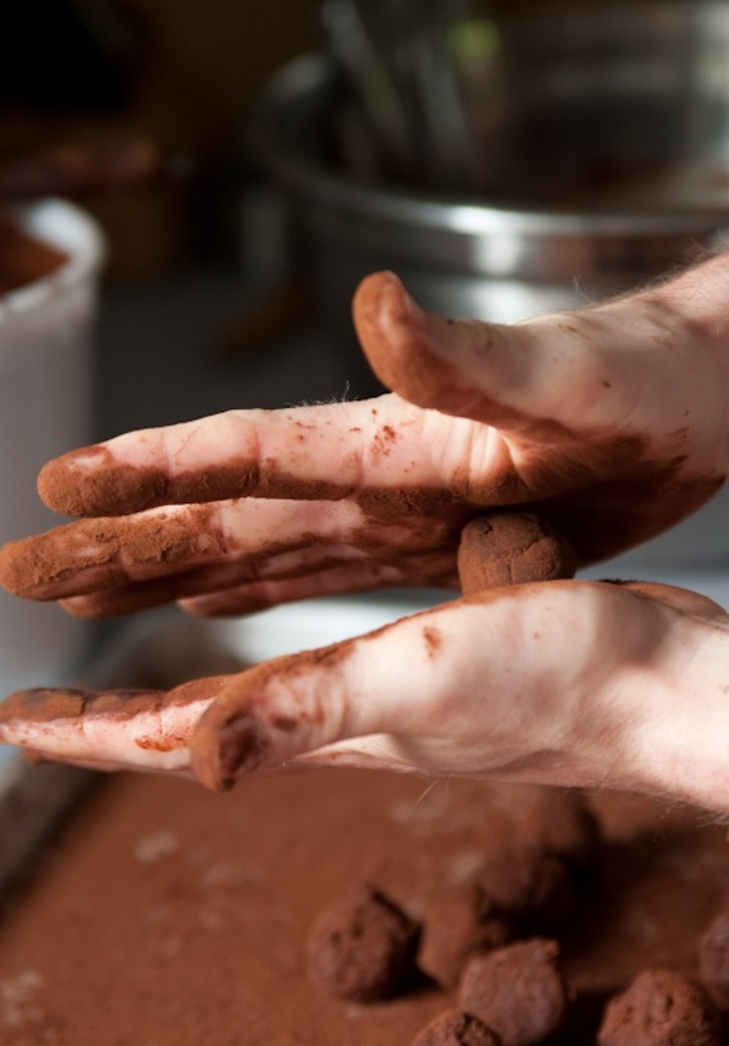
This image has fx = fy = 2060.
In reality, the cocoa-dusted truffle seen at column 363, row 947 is 1 inch wide.
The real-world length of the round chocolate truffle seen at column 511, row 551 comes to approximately 1 inch.
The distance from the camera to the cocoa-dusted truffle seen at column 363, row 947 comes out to 19 inches.
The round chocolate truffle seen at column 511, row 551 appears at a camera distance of 17 inches.
